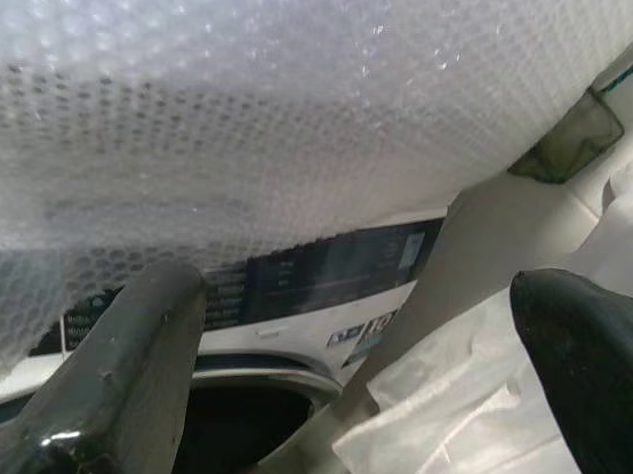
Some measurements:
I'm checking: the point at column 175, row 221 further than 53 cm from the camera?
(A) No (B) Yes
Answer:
A
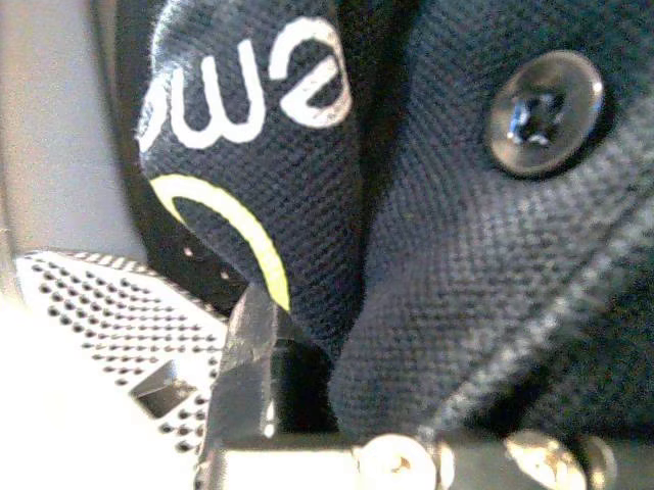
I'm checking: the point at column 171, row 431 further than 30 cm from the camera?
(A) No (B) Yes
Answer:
A
